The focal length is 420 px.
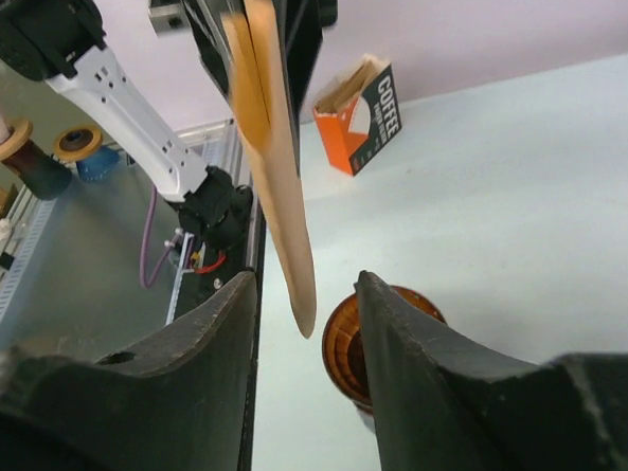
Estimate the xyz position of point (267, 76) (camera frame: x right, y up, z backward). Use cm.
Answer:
(-1.2, 4.1, -10.7)

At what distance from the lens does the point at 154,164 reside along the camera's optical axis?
506 mm

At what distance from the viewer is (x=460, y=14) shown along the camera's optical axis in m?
0.68

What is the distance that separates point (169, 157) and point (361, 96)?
0.29 metres

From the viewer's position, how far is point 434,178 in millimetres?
638

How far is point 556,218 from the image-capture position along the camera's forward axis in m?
0.55

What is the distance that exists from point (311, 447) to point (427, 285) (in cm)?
24.2

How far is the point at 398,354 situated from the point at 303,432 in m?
0.45

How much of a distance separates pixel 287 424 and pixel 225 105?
24.03 inches

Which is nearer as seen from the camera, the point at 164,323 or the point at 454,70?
the point at 164,323

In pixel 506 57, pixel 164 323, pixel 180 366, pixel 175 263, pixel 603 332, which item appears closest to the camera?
pixel 180 366

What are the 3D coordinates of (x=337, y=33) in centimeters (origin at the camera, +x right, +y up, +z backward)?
(4.0, 34.8, -70.8)

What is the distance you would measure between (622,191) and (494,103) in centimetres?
24.6

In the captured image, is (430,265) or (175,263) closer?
(430,265)

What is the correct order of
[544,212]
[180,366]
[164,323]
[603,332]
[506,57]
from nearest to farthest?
[180,366] < [603,332] < [544,212] < [164,323] < [506,57]

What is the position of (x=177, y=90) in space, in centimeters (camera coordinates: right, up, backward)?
(-26.8, 28.4, -80.2)

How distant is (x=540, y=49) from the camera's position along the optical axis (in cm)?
72.6

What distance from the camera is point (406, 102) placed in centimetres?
75.3

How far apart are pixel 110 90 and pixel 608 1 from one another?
0.76 meters

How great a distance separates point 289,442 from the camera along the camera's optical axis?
478mm

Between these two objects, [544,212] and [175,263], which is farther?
[175,263]

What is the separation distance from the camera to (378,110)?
648 mm

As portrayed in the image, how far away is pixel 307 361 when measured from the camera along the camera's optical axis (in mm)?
527
